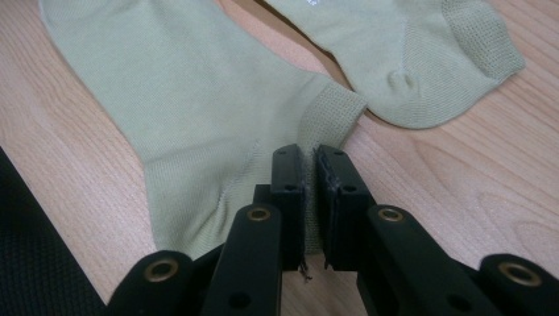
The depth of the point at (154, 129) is 12.3 cm.
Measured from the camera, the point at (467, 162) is 11.5 cm away.
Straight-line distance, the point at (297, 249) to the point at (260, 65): 8.8 cm.
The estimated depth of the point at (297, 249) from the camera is 7.8 cm.
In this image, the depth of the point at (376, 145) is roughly 11.9 cm.
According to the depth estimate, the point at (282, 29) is 14.2 cm from the camera.
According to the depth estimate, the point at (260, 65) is 13.2 cm from the camera.
